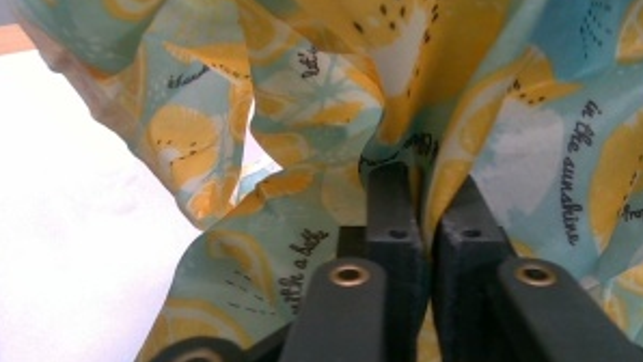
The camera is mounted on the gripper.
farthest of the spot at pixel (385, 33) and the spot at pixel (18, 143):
The spot at pixel (18, 143)
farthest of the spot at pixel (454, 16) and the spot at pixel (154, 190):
The spot at pixel (154, 190)
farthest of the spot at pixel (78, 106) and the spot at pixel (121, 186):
The spot at pixel (78, 106)
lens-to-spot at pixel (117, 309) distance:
0.26 metres
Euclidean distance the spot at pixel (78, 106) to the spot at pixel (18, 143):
0.05 metres
